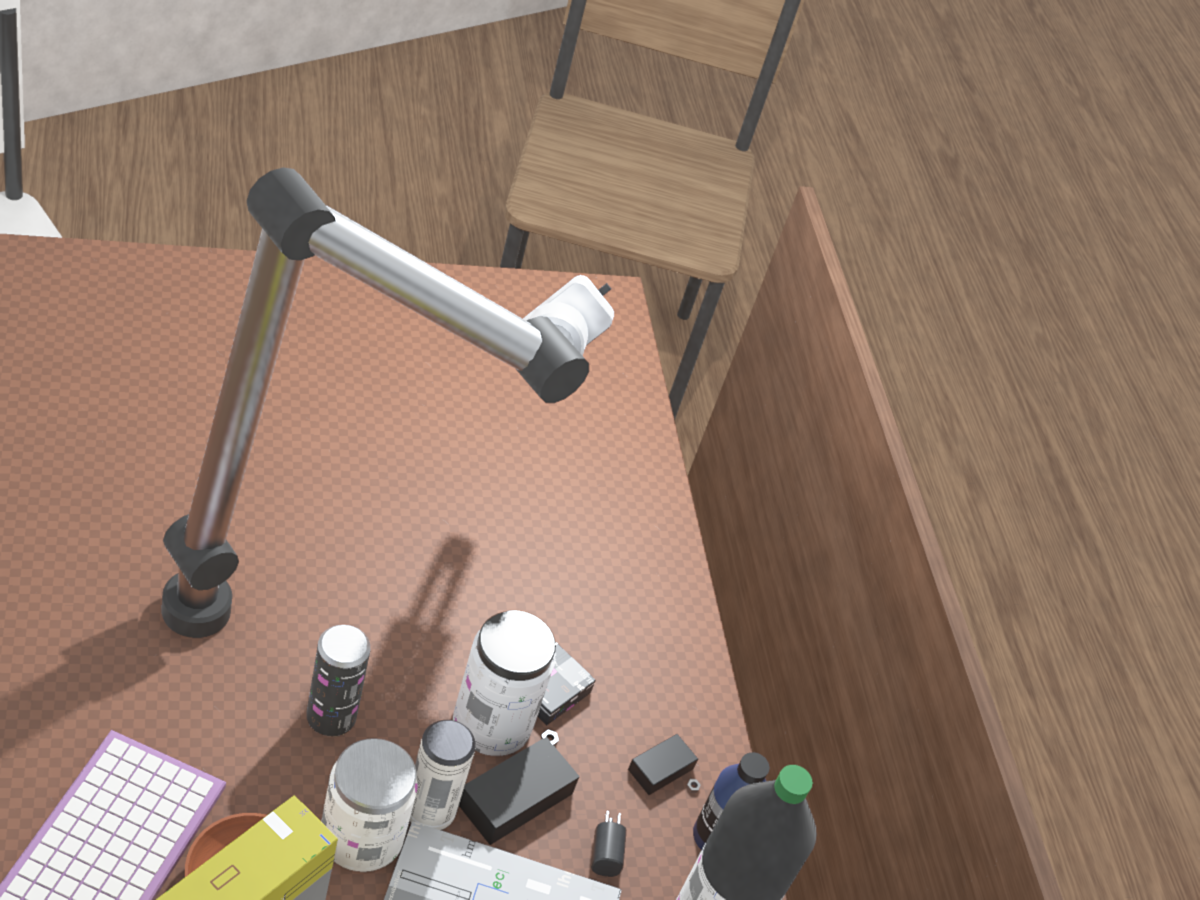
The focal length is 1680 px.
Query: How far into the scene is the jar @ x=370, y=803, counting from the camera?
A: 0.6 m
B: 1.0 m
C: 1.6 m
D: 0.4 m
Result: C: 1.6 m
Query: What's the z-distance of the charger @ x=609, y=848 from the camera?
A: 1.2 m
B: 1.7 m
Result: B: 1.7 m
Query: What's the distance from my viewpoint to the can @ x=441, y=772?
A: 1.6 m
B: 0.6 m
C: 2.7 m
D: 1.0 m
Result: A: 1.6 m
